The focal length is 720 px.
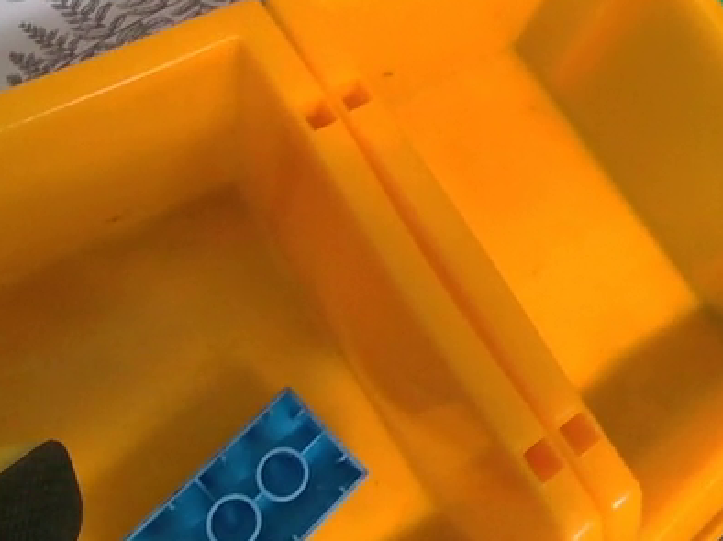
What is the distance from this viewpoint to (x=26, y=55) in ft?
0.770

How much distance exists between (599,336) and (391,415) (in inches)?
3.17

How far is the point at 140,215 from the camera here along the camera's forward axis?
0.716ft

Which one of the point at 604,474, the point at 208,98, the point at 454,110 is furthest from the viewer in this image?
the point at 454,110

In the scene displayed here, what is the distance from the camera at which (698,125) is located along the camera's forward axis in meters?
0.215

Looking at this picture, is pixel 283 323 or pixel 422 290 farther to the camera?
pixel 283 323

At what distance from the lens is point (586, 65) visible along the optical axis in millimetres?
243

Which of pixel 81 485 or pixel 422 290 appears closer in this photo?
pixel 422 290

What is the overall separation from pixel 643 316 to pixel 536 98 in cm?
8.9

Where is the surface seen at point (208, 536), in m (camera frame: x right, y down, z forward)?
(-0.037, 0.064, 0.181)

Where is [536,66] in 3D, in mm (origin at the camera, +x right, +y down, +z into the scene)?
(67, -78, 264)

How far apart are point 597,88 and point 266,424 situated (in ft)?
0.522

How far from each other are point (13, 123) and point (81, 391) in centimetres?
8.7

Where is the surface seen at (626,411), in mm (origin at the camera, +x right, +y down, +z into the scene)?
(86, 46, 231)

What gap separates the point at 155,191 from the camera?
0.687 ft

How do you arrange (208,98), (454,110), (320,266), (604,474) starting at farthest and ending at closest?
1. (454,110)
2. (320,266)
3. (208,98)
4. (604,474)

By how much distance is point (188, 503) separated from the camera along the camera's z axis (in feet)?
0.599

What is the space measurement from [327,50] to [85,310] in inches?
4.19

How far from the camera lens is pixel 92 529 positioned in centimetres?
19.8

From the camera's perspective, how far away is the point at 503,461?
0.496 feet

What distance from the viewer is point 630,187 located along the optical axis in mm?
253

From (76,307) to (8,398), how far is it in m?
0.029

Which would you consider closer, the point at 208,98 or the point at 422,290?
the point at 422,290
